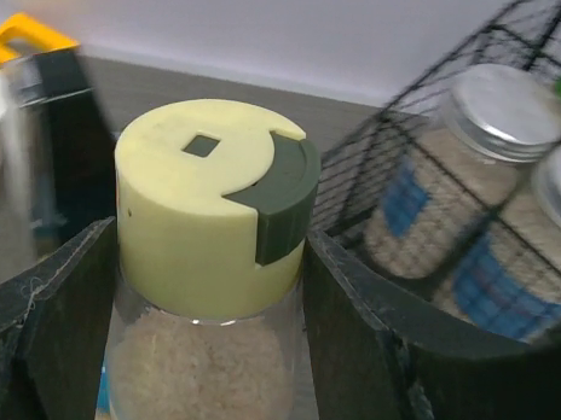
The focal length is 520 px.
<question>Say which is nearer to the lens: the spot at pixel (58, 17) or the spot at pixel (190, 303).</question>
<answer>spot at pixel (190, 303)</answer>
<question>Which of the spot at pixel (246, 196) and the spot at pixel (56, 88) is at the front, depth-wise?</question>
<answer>spot at pixel (246, 196)</answer>
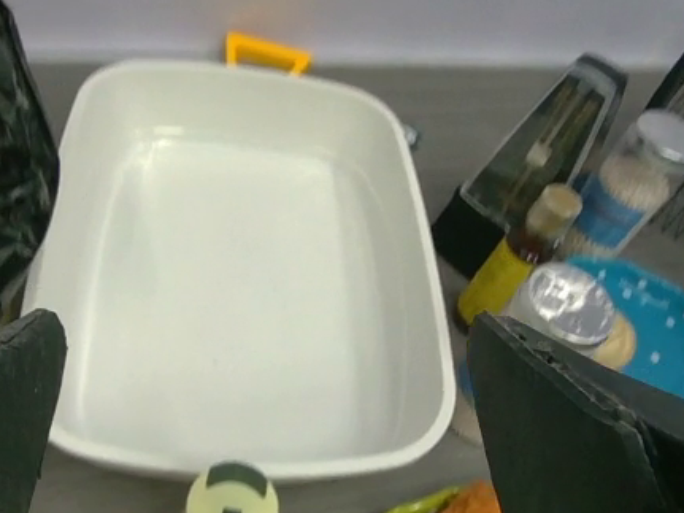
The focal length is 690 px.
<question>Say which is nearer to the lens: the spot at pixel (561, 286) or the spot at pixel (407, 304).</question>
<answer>spot at pixel (561, 286)</answer>
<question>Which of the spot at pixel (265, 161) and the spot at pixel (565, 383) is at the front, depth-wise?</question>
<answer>spot at pixel (565, 383)</answer>
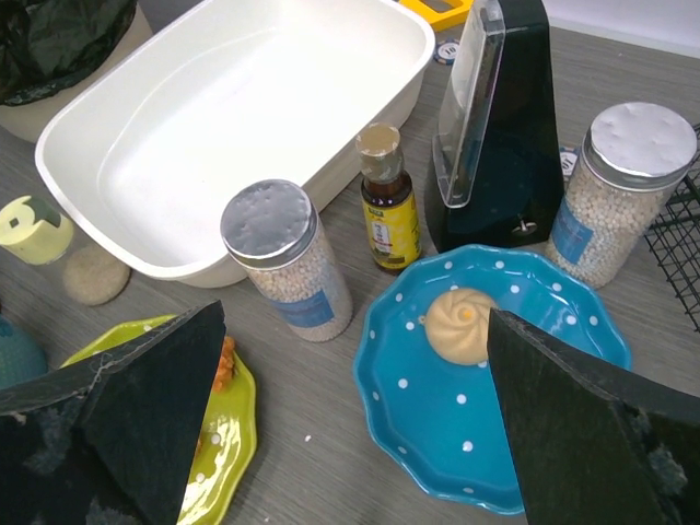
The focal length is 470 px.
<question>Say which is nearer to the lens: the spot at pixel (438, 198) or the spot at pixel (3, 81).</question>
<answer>spot at pixel (438, 198)</answer>
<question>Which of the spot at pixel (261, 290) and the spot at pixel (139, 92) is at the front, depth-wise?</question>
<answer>spot at pixel (261, 290)</answer>
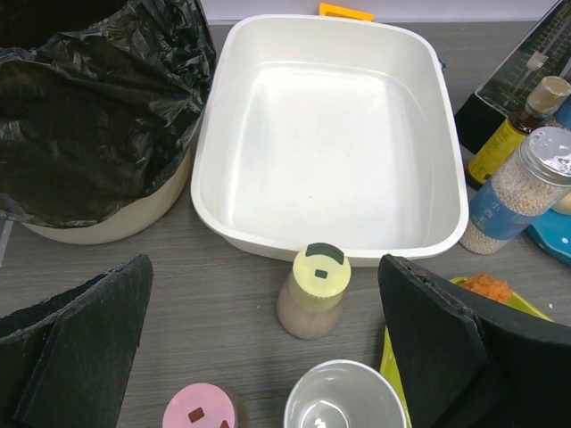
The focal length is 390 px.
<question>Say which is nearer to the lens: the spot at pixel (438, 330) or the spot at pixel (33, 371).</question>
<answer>spot at pixel (33, 371)</answer>
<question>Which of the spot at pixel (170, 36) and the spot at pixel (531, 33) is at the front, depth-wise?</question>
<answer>spot at pixel (170, 36)</answer>
